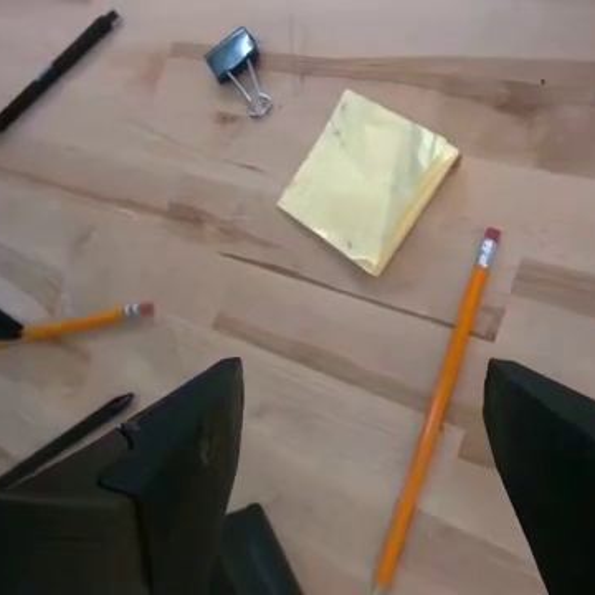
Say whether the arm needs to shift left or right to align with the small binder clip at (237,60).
Left, that's it.

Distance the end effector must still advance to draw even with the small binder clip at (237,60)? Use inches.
10.5 in from the fingertips.

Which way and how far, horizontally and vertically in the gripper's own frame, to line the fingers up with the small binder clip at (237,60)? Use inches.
It's 2.5 in left and 2.9 in up in the gripper's frame.

